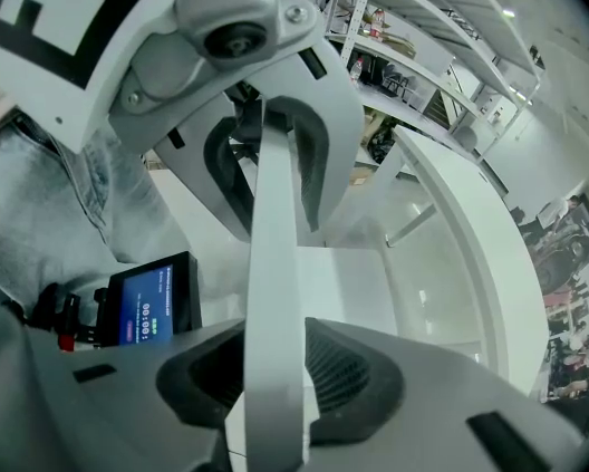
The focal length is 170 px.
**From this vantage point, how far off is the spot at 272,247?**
Roughly 0.088m.

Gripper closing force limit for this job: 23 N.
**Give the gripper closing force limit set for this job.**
23 N

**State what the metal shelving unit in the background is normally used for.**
It is normally used for storing items off the floor.

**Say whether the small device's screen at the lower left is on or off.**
On

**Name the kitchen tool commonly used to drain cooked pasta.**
A colander

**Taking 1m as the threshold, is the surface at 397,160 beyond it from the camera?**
no

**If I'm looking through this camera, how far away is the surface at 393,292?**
I'd say 1.036m.

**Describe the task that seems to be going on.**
A gripper is being used to hold and handle a long white piece.

